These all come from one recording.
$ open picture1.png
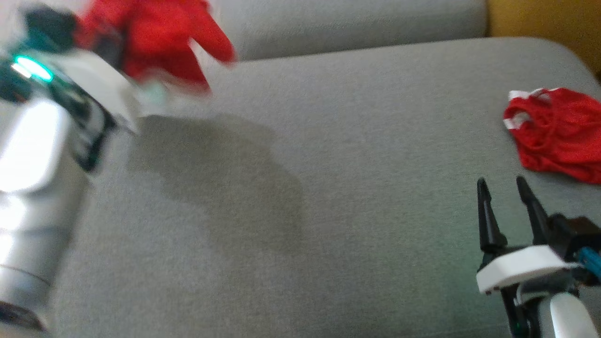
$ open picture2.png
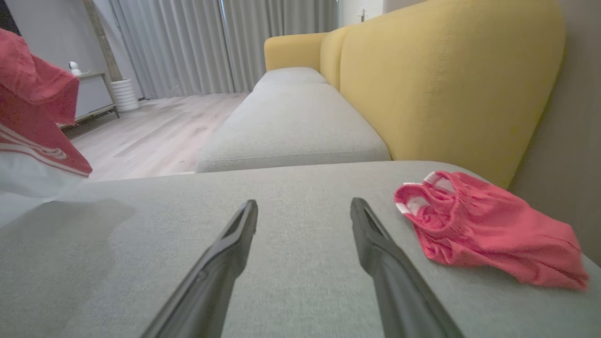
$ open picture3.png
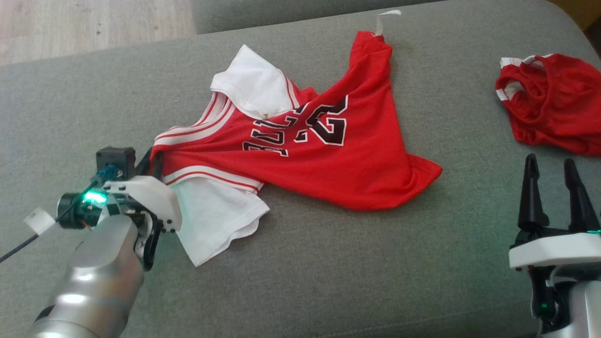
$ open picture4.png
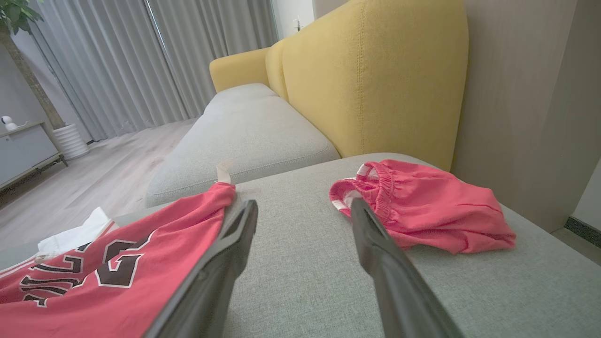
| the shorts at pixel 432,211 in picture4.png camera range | 24 cm |
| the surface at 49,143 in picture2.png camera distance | 31 cm |
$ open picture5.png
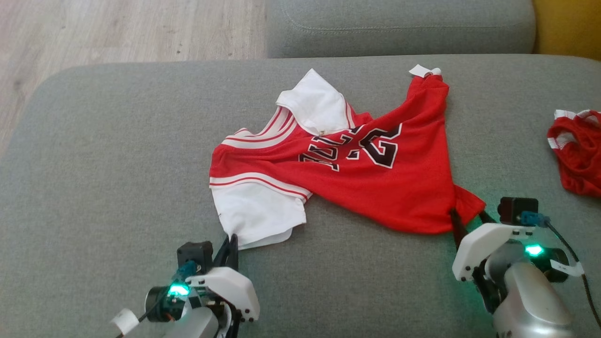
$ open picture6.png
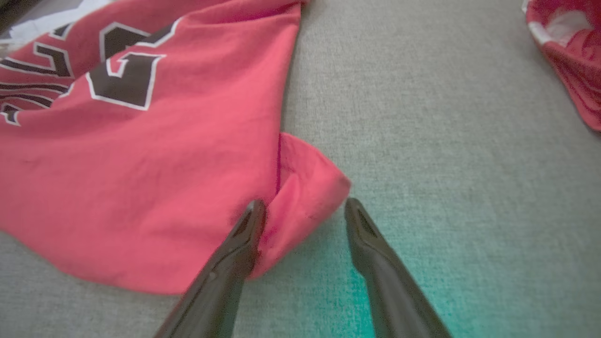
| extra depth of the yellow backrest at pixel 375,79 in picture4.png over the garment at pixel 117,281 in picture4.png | 27 cm |
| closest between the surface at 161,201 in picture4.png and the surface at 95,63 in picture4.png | the surface at 161,201 in picture4.png |
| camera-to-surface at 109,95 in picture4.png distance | 310 cm |
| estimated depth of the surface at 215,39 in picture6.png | 15 cm |
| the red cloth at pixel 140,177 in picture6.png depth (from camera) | 11 cm |
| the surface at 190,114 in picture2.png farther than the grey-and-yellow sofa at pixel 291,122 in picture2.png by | 176 cm |
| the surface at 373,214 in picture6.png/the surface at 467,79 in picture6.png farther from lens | the surface at 467,79 in picture6.png |
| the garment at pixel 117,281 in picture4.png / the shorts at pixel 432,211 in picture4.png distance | 34 cm |
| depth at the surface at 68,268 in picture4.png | 25 cm |
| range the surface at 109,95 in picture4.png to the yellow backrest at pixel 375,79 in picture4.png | 398 cm |
